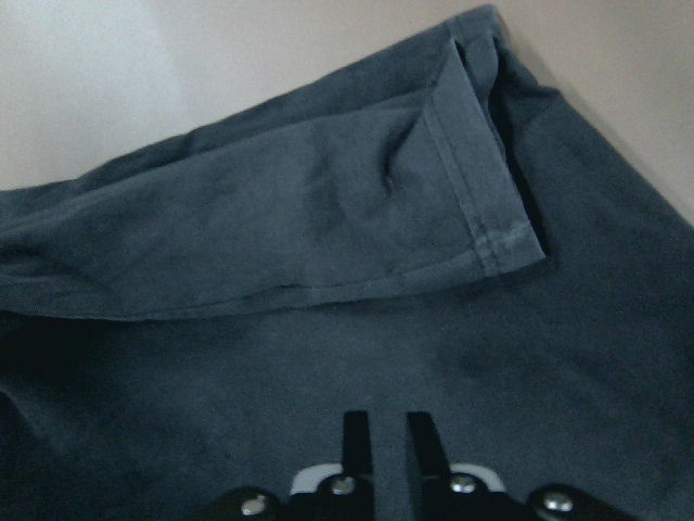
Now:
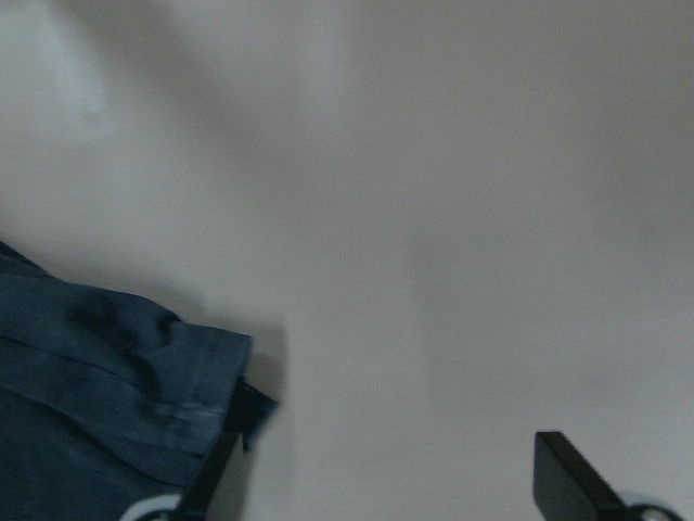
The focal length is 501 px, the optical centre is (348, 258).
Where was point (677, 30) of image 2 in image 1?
out of view
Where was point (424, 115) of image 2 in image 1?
out of view
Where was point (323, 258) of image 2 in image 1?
out of view
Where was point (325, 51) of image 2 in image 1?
out of view
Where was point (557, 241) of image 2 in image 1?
out of view
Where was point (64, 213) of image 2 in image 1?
out of view
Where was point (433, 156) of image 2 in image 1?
out of view
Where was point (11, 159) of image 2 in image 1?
out of view
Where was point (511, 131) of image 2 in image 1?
out of view
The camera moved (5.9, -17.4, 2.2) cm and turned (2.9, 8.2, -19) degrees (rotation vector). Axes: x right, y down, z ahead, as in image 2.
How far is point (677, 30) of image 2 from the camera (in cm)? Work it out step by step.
Same point in image 1: out of view, so can't triangulate
Depth ≈ 30.3 cm
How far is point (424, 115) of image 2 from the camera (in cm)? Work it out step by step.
Same point in image 1: out of view, so can't triangulate
Depth ≈ 30.7 cm
